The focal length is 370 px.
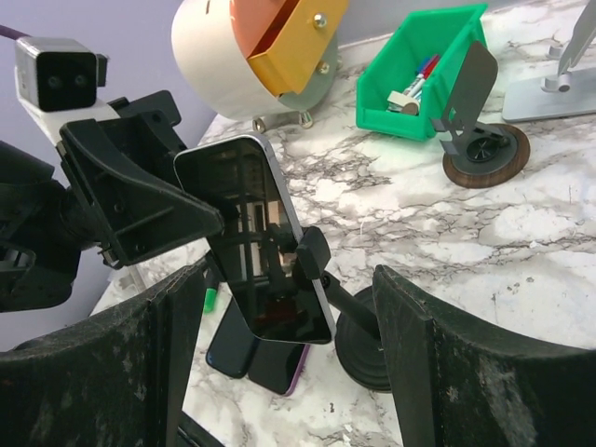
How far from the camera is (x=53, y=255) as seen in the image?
306 millimetres

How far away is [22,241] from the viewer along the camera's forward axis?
28.5 centimetres

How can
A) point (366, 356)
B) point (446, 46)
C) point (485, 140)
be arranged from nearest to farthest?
point (366, 356) → point (485, 140) → point (446, 46)

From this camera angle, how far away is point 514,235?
1.199ft

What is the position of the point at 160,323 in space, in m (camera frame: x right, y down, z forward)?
(-0.040, 0.028, 0.103)

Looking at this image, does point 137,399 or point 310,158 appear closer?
point 137,399

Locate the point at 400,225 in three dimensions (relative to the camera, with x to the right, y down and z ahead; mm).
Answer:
(122, 0, 446)

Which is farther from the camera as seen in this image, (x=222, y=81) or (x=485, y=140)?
(x=222, y=81)

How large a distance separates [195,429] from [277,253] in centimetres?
35.4

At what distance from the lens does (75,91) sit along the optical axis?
0.819ft

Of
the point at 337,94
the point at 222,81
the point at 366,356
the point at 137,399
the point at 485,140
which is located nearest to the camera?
the point at 137,399

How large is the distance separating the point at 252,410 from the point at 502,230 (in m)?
0.342

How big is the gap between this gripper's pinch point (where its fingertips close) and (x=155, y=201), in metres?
0.124

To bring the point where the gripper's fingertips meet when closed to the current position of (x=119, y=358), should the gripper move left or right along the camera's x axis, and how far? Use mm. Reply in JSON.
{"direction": "left", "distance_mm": 34}

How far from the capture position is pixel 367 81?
1.697 feet

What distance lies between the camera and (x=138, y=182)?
224mm

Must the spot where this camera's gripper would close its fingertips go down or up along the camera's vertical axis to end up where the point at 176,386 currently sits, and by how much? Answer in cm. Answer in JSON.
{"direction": "down", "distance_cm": 3.1}

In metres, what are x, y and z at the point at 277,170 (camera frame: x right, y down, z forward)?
(-0.012, -0.030, 0.196)

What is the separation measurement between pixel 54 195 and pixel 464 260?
0.384 meters

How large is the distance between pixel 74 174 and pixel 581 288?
408mm

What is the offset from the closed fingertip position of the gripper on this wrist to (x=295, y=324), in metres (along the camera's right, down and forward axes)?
(0.002, 0.046, 0.096)

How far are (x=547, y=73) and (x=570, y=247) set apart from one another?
0.799 ft

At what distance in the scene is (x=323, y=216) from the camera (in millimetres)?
525

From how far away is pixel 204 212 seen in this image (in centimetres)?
21.6

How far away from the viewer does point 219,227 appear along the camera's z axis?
0.712ft

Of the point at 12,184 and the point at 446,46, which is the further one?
the point at 446,46

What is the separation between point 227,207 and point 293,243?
0.149 feet
